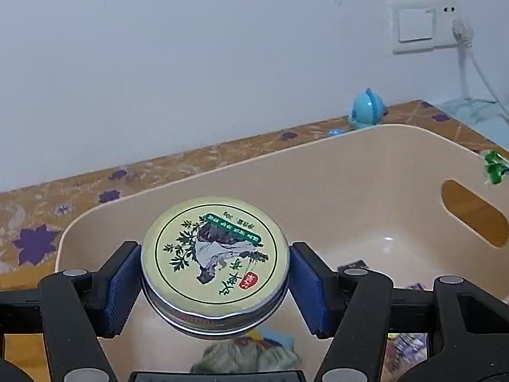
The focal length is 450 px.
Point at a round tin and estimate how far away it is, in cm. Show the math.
Location: (215, 259)
Edges: (142, 267), (287, 267)
Apparent size = 287 - 142 = 145 px
Physical size: about 4.4 cm
Distance = focal length * physical size / apparent size = 450 * 4.4 / 145 = 13.7 cm
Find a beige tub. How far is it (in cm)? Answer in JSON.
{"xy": [362, 195], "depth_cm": 35.4}
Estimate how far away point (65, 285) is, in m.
0.097
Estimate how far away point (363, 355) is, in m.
0.068
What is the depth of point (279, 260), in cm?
13.3
